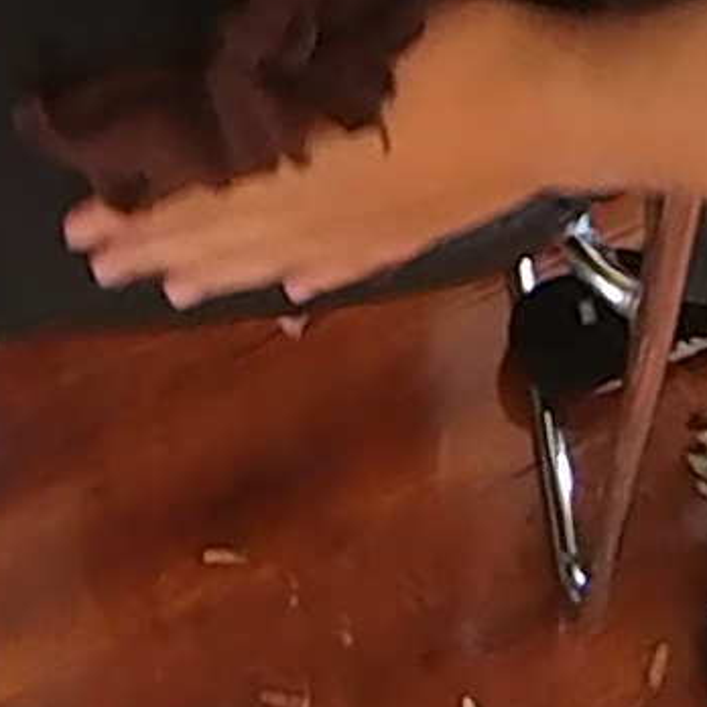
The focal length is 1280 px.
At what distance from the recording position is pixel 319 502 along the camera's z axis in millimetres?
955

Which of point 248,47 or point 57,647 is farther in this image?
point 57,647

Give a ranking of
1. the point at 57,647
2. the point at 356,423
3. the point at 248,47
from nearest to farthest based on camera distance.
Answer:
the point at 248,47, the point at 57,647, the point at 356,423

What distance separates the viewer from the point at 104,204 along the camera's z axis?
36.5 cm

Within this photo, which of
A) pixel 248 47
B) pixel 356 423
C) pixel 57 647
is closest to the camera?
pixel 248 47

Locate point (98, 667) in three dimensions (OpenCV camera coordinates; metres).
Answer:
(-0.177, 0.217, 0.888)

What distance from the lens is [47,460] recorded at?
0.967m

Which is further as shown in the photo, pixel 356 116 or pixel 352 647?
pixel 352 647

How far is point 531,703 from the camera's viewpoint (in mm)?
873

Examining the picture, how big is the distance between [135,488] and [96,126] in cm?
63.9

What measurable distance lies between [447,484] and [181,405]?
21.1 cm

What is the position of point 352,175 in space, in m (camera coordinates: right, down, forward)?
(0.000, -0.049, 0.347)

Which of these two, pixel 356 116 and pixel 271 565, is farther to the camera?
pixel 271 565

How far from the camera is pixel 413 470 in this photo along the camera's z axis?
0.963 m

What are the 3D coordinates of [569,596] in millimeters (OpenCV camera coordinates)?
(148, 167, 898)

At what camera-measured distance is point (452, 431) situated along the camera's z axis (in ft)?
3.187

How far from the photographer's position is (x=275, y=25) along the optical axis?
32.4 cm

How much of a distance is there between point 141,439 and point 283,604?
6.56 inches

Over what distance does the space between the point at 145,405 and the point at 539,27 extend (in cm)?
69.8

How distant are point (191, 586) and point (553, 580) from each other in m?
0.255

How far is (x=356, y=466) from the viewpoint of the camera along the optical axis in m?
0.969

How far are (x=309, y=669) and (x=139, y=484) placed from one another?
0.611ft

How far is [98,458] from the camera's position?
959 millimetres
